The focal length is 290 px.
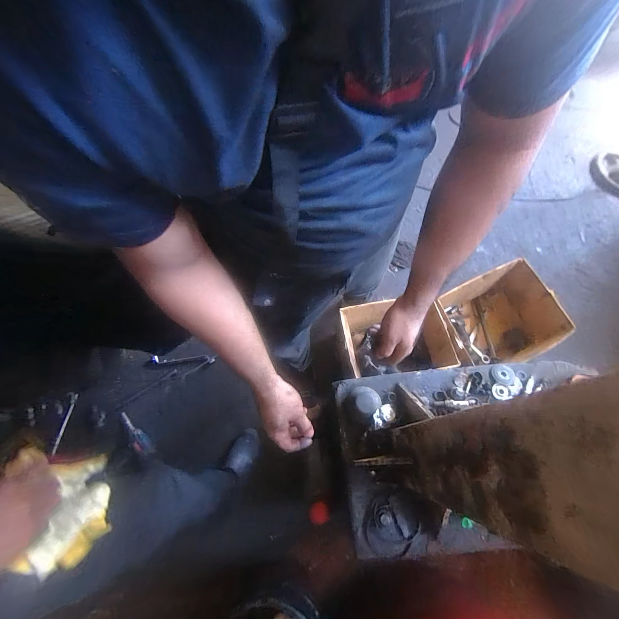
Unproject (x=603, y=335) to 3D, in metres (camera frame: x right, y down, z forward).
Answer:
(1.428, 0.128, 1.376)

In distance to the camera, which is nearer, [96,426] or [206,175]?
[206,175]

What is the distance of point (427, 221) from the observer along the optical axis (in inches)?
15.93

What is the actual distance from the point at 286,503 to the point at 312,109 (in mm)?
1149

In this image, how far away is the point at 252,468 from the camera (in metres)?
1.034

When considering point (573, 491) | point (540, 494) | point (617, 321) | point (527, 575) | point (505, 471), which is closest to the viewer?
point (573, 491)

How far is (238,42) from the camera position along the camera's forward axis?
14.3 centimetres

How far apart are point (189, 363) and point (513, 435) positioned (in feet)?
3.961

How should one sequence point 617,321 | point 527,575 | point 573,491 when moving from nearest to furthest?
point 573,491, point 527,575, point 617,321

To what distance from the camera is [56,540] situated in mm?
347

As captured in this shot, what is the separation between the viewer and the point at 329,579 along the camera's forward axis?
2.920 ft

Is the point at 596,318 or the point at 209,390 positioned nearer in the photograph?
the point at 209,390

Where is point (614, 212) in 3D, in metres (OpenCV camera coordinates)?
(1.888, -0.596, 1.765)

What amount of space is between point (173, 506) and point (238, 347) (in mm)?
992

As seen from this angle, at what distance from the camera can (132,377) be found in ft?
4.005

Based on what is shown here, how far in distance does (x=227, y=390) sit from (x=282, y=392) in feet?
2.933

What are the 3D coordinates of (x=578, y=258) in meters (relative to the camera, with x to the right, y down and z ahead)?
(1.471, -0.277, 1.558)

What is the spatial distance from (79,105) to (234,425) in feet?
3.931

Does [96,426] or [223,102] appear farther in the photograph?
[96,426]

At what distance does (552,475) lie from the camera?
168mm

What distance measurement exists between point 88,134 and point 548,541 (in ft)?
1.198

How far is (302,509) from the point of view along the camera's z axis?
993 millimetres

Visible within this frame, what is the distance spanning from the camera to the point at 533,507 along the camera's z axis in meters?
0.186
